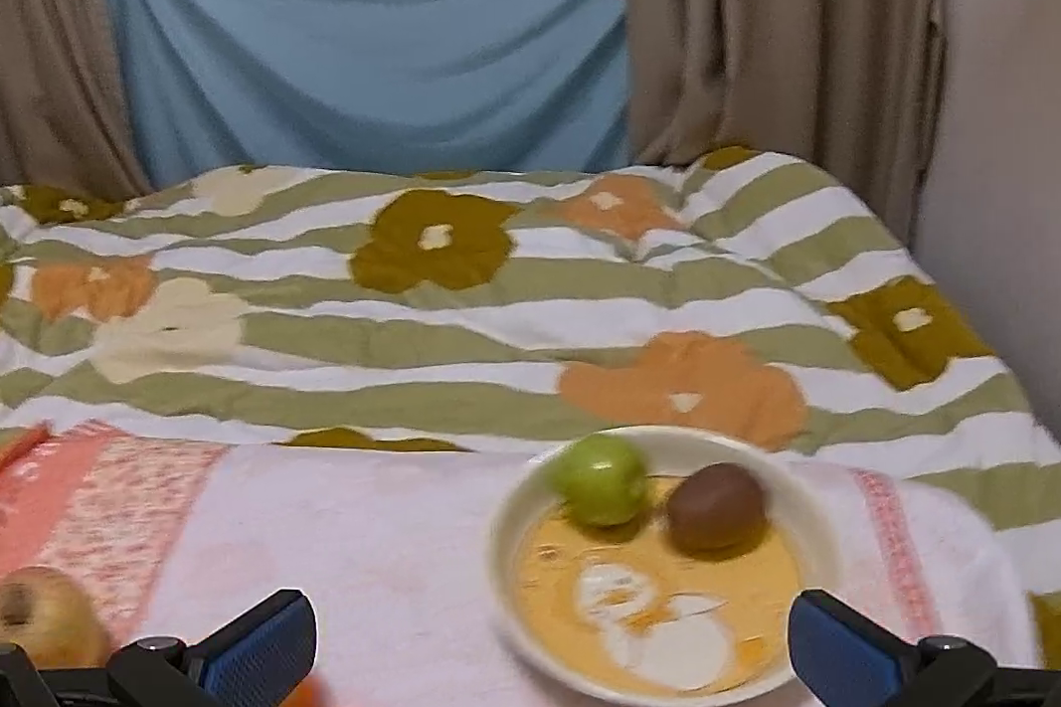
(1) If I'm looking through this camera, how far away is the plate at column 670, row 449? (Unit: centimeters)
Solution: Depth: 46.0 cm.
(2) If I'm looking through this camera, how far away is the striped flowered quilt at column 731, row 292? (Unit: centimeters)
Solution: Depth: 94.5 cm.
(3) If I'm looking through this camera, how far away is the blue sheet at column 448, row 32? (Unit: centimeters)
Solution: Depth: 140.0 cm.
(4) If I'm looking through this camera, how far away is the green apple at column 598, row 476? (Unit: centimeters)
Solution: Depth: 41.3 cm.
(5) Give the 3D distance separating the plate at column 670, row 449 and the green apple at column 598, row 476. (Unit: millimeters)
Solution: Best guess: 69 mm.
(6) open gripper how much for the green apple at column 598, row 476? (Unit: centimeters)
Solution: It measures about 5.0 cm.
